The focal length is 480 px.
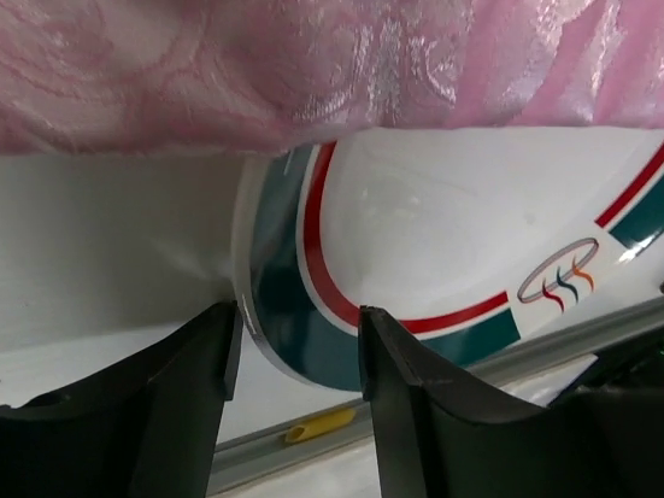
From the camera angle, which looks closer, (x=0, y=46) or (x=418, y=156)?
(x=0, y=46)

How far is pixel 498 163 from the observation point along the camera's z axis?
0.156 metres

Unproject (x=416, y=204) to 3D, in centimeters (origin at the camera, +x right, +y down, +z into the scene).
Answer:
(2.6, -1.4, 14.9)

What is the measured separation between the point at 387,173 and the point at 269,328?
0.177 ft

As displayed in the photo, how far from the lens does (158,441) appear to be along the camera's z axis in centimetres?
8.2

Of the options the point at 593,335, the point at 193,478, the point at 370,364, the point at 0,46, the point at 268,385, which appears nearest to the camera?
the point at 0,46

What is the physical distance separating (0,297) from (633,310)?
16.05 inches

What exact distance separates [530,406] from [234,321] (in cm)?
9.4

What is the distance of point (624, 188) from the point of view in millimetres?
197

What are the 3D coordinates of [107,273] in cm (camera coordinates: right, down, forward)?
(-5.7, 0.6, 11.7)

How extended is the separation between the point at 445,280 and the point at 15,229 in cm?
14.4

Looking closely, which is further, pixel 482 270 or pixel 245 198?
pixel 482 270

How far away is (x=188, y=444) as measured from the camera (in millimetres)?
101

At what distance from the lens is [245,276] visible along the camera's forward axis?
0.384ft

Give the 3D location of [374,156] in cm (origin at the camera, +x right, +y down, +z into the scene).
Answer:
(1.1, -2.4, 12.5)

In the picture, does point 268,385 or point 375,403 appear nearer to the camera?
point 375,403

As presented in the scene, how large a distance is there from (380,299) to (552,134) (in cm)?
8.0

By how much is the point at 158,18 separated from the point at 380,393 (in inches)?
3.43

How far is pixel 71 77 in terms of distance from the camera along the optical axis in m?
0.078

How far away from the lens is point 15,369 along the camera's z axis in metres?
0.124

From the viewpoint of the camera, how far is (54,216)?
100 millimetres

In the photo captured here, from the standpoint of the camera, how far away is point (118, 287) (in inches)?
4.82

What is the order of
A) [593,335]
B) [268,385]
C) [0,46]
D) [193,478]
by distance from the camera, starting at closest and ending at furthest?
1. [0,46]
2. [193,478]
3. [268,385]
4. [593,335]
